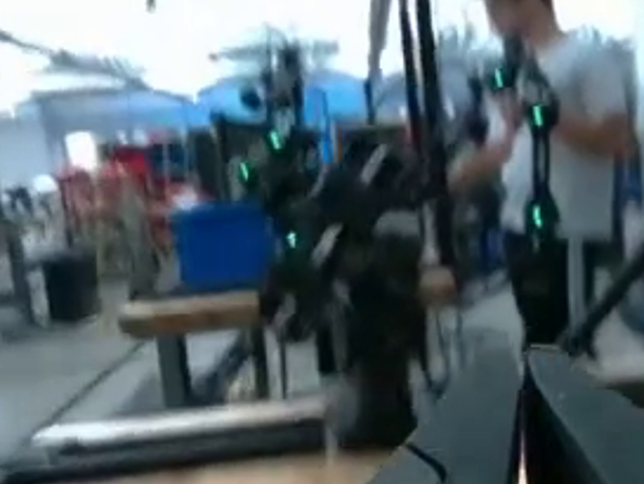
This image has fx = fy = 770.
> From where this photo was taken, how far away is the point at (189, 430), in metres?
Looks like 0.850 m.
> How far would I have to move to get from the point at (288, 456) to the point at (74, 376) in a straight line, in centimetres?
Around 421.5 cm, point to point.
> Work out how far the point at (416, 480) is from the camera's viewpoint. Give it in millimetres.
It's 66 mm away.
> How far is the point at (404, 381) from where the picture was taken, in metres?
The depth is 0.766 m.
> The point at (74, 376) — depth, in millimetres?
It's about 4720 mm away.
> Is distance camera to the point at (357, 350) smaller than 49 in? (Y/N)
Y.
